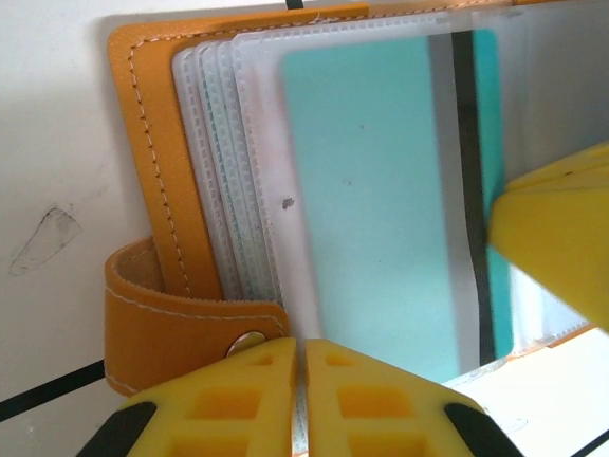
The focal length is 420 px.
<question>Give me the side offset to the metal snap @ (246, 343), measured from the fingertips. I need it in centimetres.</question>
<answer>Left 1.1 centimetres</answer>
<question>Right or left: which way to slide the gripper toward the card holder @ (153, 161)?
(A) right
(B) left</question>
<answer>B</answer>
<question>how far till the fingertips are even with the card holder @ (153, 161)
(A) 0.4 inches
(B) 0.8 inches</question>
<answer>A</answer>
